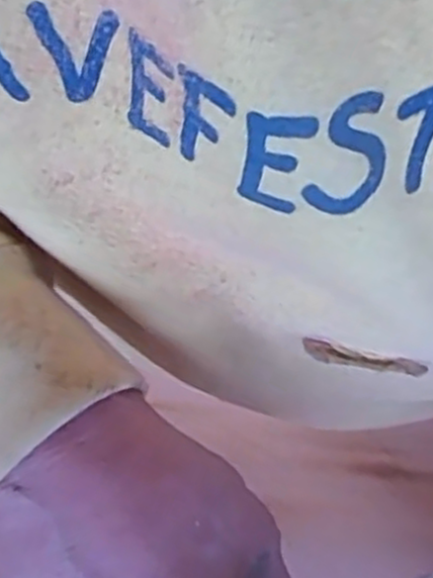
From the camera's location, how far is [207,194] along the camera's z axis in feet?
0.603

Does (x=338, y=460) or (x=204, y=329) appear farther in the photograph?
(x=338, y=460)

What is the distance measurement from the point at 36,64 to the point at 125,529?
12.5 cm

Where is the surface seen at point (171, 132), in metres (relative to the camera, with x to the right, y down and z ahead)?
(-0.010, -0.036, 0.174)

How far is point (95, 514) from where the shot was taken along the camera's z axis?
20.8 centimetres

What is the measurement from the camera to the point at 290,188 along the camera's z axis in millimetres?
167

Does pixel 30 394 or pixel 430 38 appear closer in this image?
pixel 430 38

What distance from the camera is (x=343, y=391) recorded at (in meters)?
0.275

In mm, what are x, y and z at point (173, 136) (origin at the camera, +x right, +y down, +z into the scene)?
(-10, -35, 174)

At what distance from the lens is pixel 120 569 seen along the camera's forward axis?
21.0 centimetres

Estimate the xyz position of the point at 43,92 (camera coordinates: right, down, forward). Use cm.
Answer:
(-4.1, -4.7, 17.8)

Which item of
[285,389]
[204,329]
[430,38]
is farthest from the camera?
[285,389]

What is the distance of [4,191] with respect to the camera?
0.697 ft

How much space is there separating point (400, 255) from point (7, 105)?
0.103 meters

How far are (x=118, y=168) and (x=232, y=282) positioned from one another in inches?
2.04

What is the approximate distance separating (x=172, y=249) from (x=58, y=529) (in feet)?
0.281

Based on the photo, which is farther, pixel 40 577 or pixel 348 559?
pixel 348 559

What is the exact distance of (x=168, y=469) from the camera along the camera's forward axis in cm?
21.3

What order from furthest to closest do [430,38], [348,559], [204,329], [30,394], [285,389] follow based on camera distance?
[348,559] > [285,389] > [204,329] > [30,394] > [430,38]

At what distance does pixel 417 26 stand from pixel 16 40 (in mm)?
85

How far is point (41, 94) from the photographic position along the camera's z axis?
7.04 inches

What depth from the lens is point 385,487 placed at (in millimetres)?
404
